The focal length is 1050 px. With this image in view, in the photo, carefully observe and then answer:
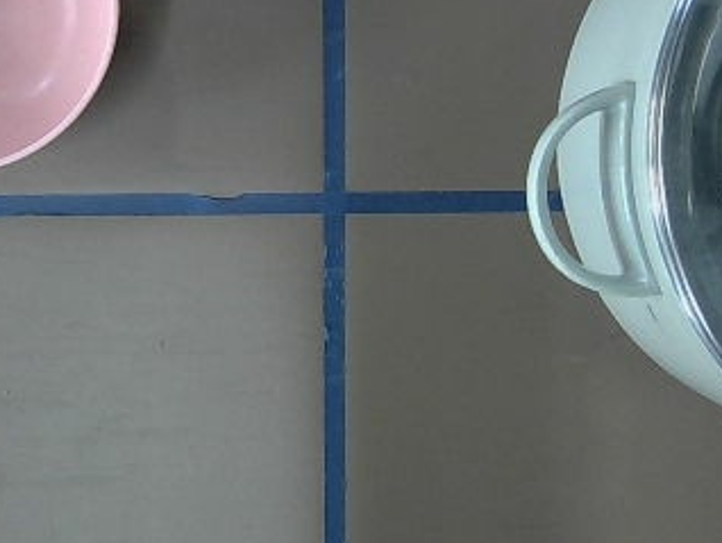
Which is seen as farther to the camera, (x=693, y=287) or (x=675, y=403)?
(x=675, y=403)

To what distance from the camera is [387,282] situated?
0.483m

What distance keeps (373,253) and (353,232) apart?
1.3cm

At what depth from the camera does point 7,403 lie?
48.3cm

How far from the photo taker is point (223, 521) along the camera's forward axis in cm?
49.5

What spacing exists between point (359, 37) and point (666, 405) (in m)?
0.220

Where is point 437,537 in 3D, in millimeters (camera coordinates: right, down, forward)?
(35, 124, 501)

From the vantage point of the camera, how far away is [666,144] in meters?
0.353

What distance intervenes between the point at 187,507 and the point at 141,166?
16.0 cm

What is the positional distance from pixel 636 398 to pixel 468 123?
0.149 m

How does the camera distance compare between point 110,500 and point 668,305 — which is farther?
point 110,500

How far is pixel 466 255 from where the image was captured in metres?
0.483

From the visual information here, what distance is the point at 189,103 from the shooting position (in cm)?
46.7

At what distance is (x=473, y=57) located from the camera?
471mm

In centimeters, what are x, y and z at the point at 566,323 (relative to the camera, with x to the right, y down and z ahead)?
(9.4, 2.4, 49.0)

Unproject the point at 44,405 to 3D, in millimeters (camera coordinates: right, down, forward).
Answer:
(-147, 62, 484)

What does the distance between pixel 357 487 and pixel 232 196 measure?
147 mm

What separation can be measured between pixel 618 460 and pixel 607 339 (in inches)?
2.24

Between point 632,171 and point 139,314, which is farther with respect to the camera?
point 139,314

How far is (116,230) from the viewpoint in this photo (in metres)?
0.474

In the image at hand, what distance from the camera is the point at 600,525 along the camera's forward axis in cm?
50.4
